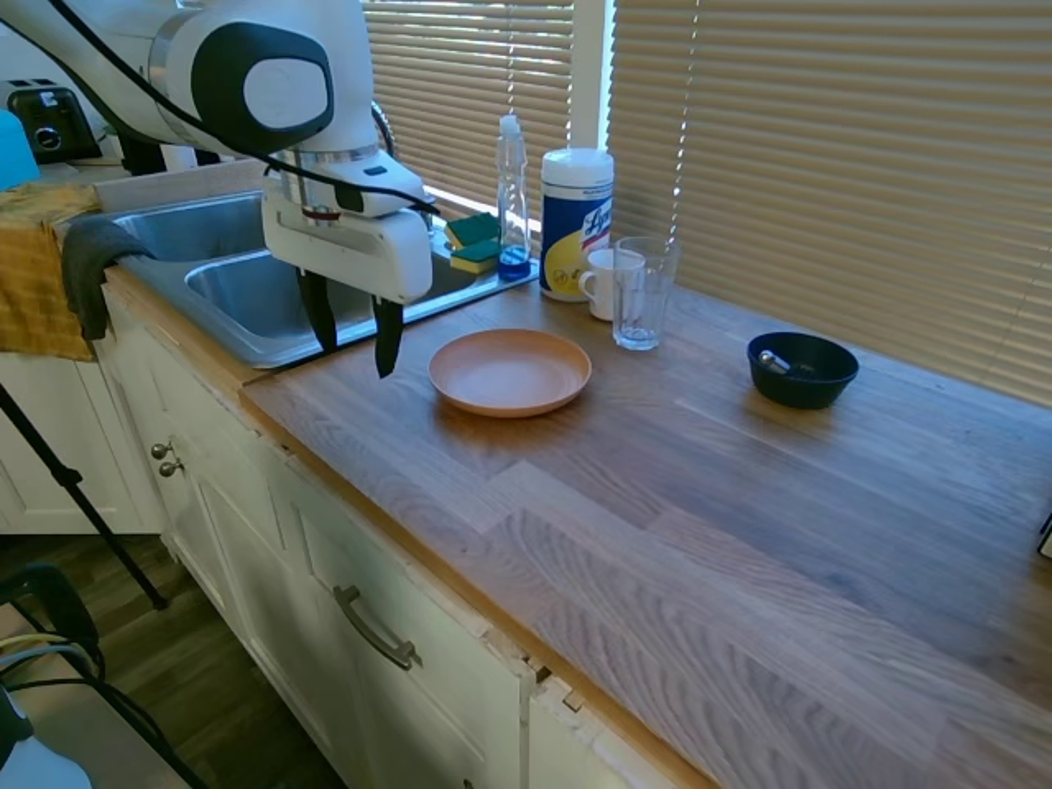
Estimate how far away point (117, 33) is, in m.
0.46
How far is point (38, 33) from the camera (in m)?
0.43
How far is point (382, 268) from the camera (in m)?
0.57
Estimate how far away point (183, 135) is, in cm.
46.9
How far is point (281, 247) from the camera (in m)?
0.64
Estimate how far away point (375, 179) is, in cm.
53.6
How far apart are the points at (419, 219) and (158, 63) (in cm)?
21.2
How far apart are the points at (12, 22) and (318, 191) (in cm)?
21.3
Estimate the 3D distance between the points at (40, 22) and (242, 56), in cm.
13.5
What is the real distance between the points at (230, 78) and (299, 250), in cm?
21.6
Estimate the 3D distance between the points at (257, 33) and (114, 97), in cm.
13.1
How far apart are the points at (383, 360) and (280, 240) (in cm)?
15.7
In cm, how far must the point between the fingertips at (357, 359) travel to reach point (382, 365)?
5.2
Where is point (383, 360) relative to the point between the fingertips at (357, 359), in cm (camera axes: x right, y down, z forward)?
3.7, 0.4, -4.1
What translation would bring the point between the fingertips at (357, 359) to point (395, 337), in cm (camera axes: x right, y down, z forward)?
4.8, -1.9, -4.3
